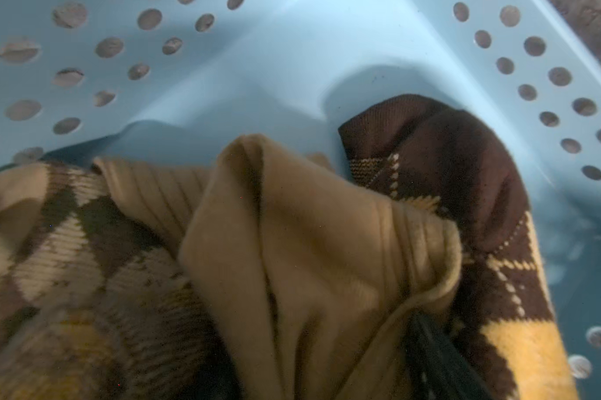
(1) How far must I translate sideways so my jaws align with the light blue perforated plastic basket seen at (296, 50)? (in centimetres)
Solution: Should be 1.9 cm left.
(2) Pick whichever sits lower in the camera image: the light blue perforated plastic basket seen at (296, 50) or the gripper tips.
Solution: In the camera image, the gripper tips appear lower than the light blue perforated plastic basket seen at (296, 50).
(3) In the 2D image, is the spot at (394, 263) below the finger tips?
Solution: No.
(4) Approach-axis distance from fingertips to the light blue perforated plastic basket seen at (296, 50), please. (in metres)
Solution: That'd be 0.082 m.
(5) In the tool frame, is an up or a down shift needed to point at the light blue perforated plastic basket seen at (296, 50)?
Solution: Shift up.
